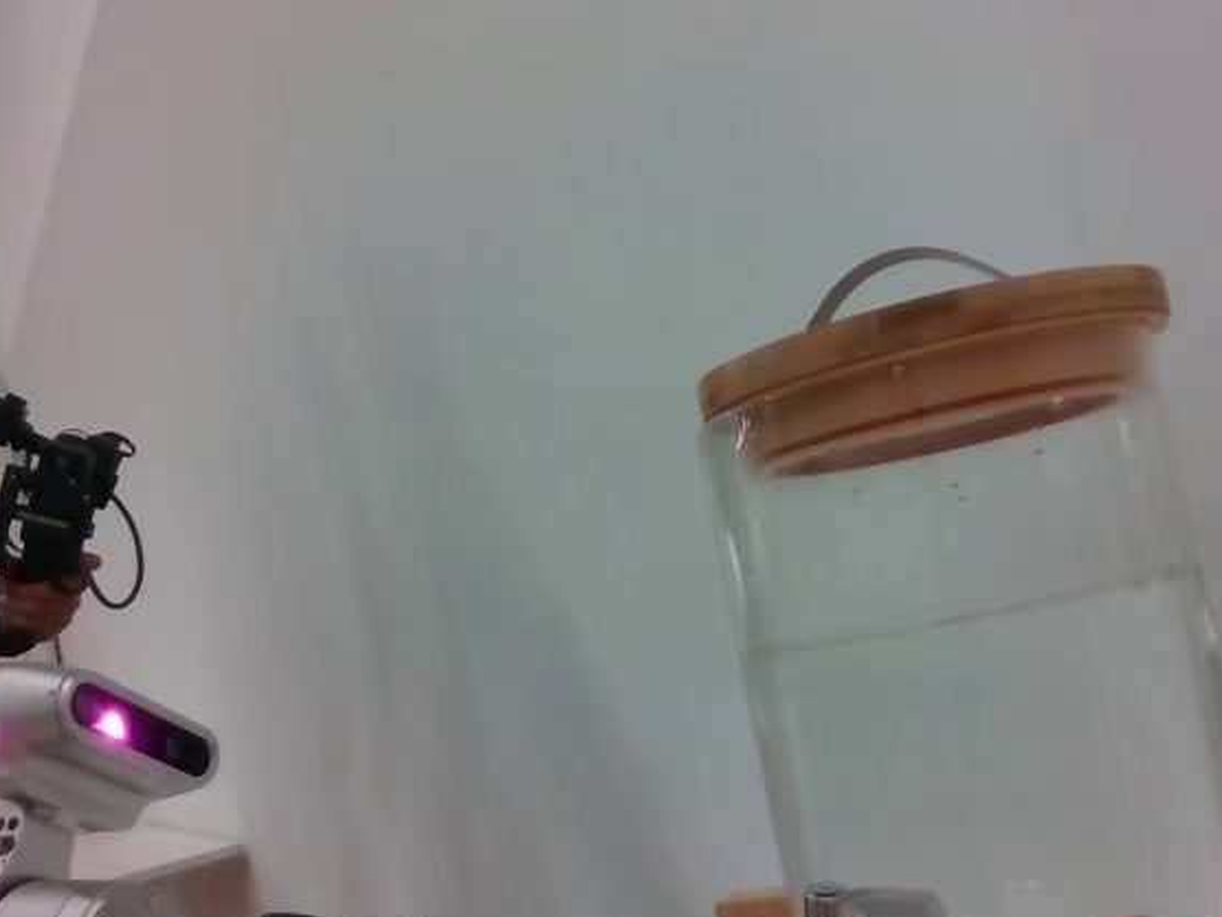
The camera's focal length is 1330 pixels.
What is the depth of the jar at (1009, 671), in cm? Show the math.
True size ≈ 14.6 cm
Opposite edges: (752, 716), (1213, 637)
Size in pixels = √((1213 − 752)² + (716 − 637)²) = 468 px
Depth = focal length × true size / size in pixels = 1330 × 14.6 / 468 = 41.5 cm
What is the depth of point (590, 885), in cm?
105.7
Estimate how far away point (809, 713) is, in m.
0.42
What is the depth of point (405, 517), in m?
1.26
